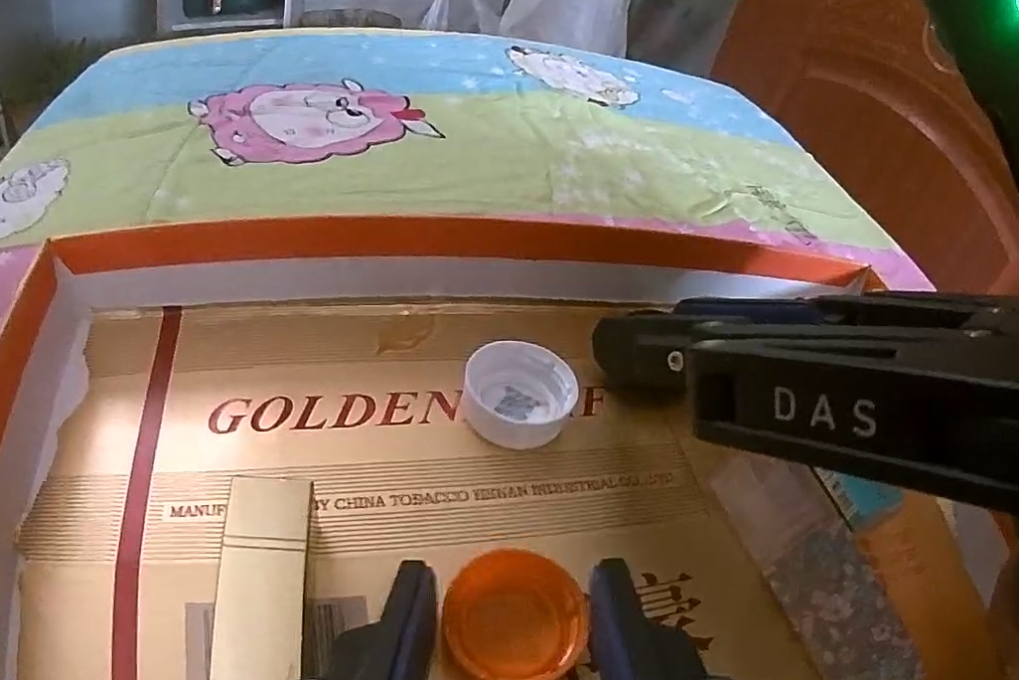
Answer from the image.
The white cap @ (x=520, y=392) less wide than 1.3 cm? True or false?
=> false
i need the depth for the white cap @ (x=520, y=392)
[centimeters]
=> Around 16.3 cm.
